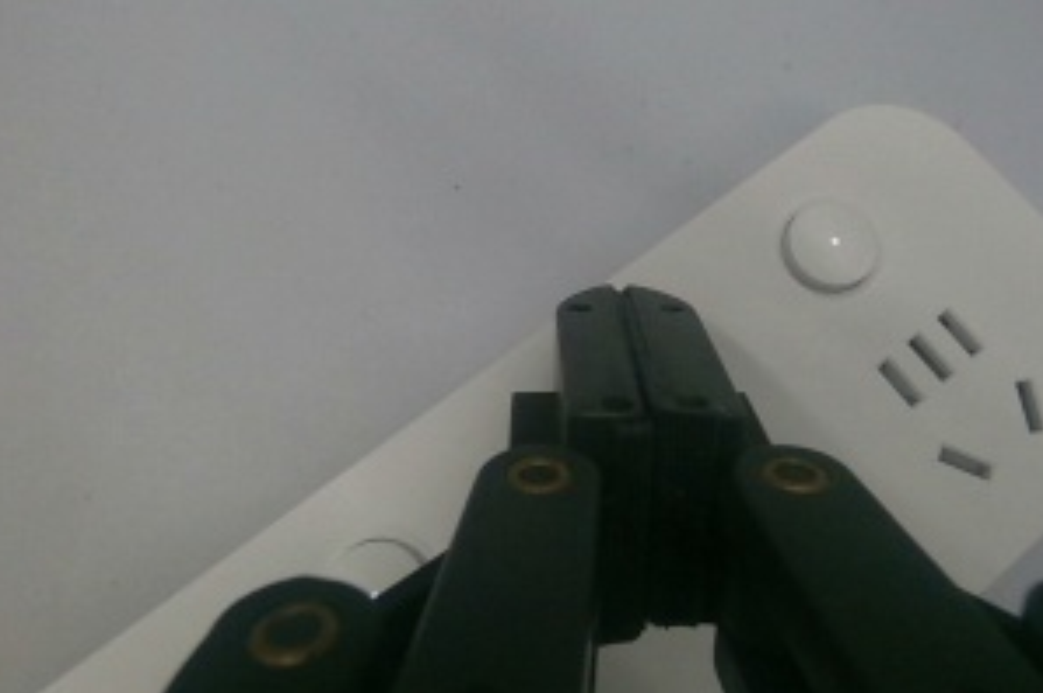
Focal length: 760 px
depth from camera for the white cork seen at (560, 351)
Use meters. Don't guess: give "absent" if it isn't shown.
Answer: absent
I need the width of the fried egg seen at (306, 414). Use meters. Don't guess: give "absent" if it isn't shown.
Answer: absent
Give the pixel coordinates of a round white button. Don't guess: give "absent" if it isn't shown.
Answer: (831, 243)
